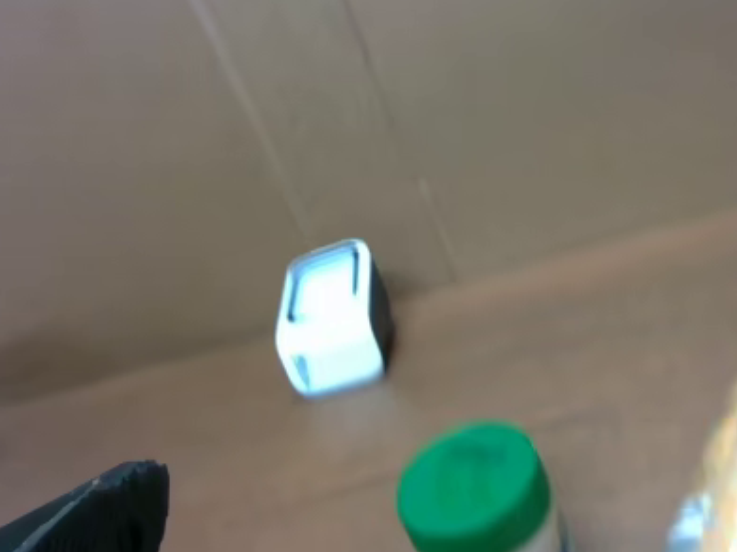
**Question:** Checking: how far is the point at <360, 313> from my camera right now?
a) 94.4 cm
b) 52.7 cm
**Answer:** b

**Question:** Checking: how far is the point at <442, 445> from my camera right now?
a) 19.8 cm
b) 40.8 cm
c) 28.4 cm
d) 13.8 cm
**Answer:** c

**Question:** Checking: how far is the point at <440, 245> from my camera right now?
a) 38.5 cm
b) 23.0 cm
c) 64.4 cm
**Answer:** c

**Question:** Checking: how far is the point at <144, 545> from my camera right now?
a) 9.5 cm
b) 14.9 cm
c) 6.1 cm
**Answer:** a

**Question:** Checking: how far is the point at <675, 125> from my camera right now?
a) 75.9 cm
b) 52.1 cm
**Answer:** b

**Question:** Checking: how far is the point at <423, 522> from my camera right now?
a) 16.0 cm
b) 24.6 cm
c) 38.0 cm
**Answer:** b

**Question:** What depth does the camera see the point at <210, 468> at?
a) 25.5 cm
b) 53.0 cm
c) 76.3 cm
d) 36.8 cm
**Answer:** b

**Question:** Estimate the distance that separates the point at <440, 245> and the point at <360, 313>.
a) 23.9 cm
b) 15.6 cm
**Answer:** b

